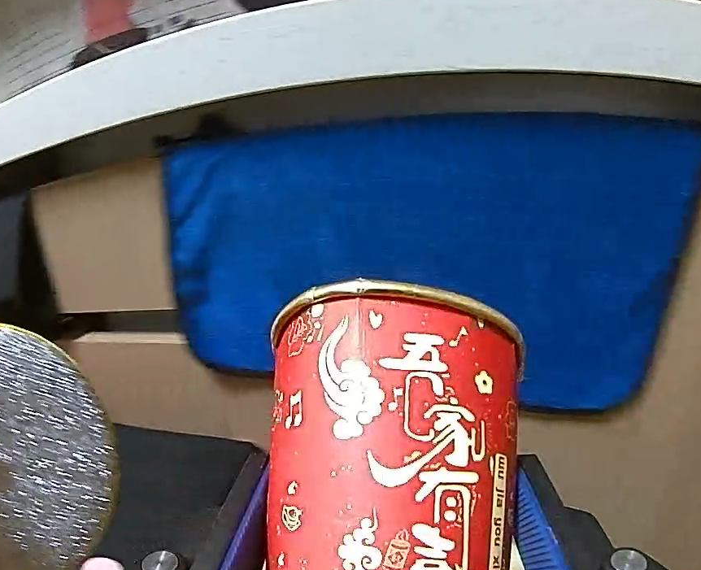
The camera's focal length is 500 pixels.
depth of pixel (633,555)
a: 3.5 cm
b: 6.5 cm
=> b
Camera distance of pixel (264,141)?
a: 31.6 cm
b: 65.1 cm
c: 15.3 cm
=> a
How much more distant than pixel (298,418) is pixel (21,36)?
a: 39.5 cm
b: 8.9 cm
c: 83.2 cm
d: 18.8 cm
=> c
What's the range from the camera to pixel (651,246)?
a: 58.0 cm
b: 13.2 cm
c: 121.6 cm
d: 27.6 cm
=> d
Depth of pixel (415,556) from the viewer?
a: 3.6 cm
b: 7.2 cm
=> b
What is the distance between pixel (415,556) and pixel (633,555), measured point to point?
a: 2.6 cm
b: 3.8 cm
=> b
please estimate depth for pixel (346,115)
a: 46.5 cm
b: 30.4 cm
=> b
